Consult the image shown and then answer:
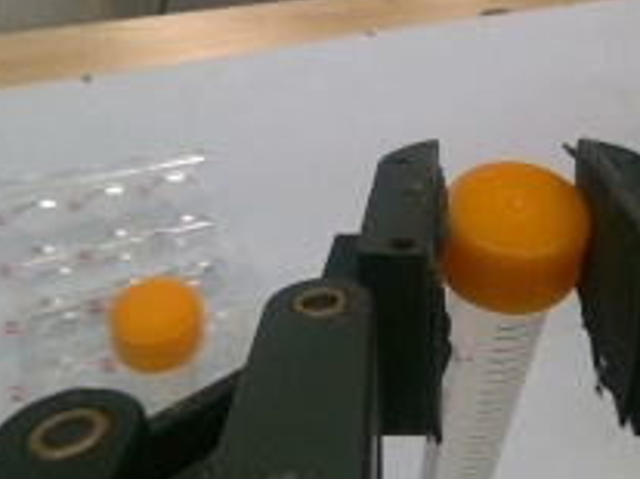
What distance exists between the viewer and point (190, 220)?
0.864 ft

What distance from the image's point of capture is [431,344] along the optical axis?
8.1cm

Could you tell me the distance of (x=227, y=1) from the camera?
73.93 inches

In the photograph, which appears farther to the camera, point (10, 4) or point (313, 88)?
point (10, 4)

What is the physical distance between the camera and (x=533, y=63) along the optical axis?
48.9cm

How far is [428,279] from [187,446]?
0.101 ft

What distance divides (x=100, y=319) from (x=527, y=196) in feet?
0.56

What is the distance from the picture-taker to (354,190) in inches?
14.99

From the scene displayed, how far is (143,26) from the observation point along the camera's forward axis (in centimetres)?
52.7

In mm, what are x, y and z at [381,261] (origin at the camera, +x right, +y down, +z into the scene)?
(7, 2, 78)

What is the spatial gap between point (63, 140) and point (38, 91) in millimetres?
52

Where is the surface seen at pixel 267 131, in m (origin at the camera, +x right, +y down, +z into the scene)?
(-0.030, -0.066, 0.414)

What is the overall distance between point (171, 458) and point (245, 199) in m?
0.30

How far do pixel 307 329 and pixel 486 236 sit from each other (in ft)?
0.12

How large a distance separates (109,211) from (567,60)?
0.38m

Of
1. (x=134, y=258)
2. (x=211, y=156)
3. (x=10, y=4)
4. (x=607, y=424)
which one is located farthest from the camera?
(x=10, y=4)

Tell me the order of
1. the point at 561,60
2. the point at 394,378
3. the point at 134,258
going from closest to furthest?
1. the point at 394,378
2. the point at 134,258
3. the point at 561,60

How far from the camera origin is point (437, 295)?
0.08m

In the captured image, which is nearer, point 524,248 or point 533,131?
point 524,248

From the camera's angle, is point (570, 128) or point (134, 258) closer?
point (134, 258)

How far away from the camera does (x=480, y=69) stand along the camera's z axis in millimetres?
477

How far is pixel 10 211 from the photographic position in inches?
10.29

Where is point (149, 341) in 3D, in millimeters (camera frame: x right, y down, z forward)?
(-37, 23, 164)
